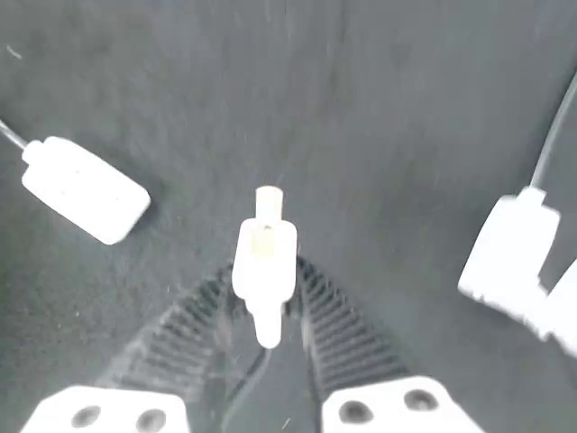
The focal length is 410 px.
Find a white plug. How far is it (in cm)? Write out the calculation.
Pixel: (264, 239)
Endpoints: (233, 263), (295, 270)
Apparent size = sqrt((295 - 233)^2 + (270 - 263)^2) = 62 px
True size ≈ 1.7 cm
Distance = focal length * true size / apparent size = 410 * 1.7 / 62 = 11.2 cm
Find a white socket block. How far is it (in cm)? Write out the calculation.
Pixel: (86, 189)
Endpoints: (46, 204), (84, 149)
Apparent size = sqrt((84 - 46)^2 + (204 - 149)^2) = 67 px
True size ≈ 3.0 cm
Distance = focal length * true size / apparent size = 410 * 3.0 / 67 = 18.4 cm
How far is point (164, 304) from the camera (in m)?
0.21
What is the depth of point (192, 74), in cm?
20.3
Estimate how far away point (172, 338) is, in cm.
9.1
